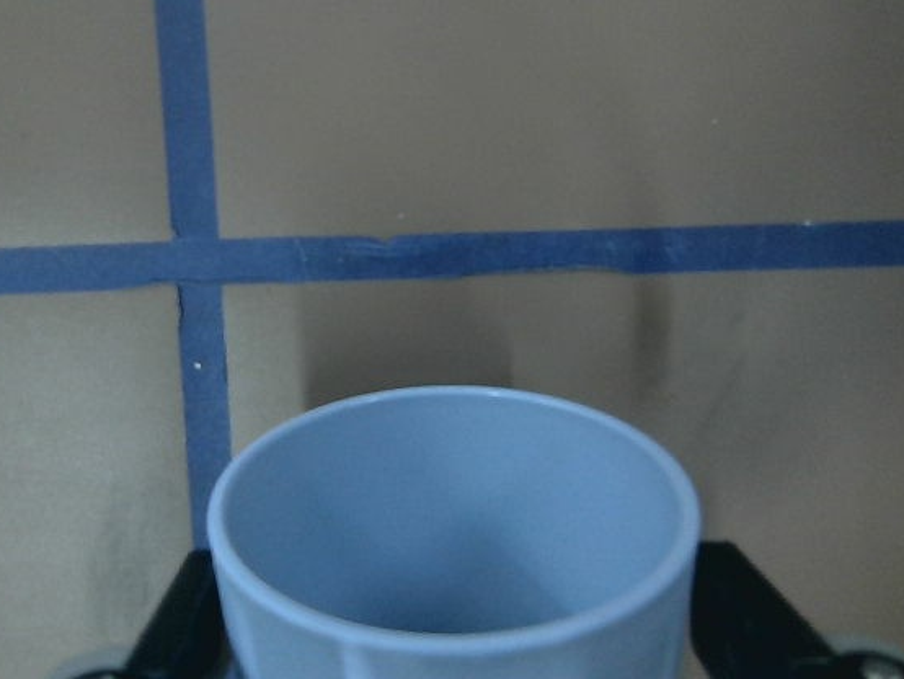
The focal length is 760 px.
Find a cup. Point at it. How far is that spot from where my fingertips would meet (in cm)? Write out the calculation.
Where the fingertips would meet: at (456, 562), depth ≈ 16.0 cm
Cup: at (446, 531), depth ≈ 14.9 cm
Ahead = object depth - fingertip depth = 14.9 - 16.0 = -1.1 cm
Right of the fingertips ≈ -0.3 cm
Down from the fingertips ≈ -1.0 cm
Distance = √(ahead² + right² + down²) = √((-1.1)² + (-0.3)² + (-1.0)²) = 1.5 cm
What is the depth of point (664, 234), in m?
0.161
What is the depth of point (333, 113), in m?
0.157
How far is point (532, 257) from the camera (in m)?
0.162
